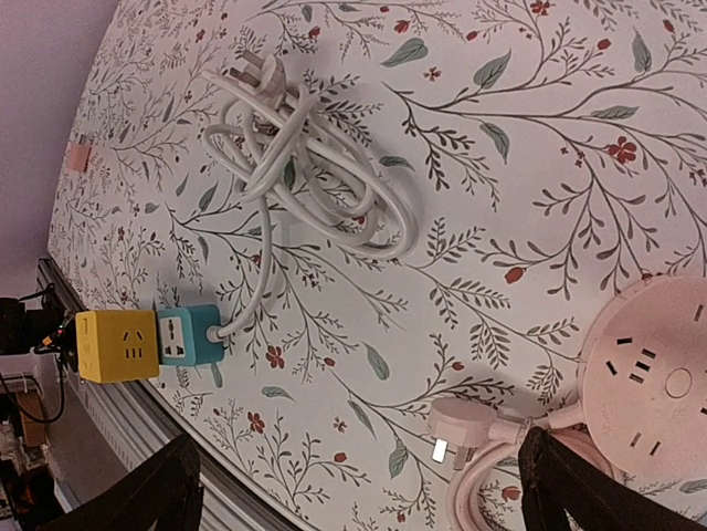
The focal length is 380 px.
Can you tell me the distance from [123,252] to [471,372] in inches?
15.69

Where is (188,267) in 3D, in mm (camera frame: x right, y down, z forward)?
(-153, 3, 324)

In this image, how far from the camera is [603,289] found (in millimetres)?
168

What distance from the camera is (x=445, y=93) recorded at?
0.699ft

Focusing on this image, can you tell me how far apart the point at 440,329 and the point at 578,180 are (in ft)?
0.376

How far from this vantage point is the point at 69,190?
51.6 centimetres

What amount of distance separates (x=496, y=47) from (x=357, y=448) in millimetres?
276

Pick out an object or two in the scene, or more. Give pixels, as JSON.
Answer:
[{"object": "cord", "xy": [289, 144]}]

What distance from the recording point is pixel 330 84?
0.254m

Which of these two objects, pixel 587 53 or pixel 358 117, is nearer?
pixel 587 53

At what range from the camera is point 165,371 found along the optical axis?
0.343 meters

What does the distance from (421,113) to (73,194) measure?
58.6 centimetres

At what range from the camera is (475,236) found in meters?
0.204

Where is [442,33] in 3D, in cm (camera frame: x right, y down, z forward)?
(5.8, -15.2, 21.4)

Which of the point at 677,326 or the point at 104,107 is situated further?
the point at 104,107

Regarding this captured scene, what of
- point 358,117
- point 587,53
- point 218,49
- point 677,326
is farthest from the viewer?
point 218,49

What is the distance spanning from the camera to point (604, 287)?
0.168 metres

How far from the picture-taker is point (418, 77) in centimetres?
22.2
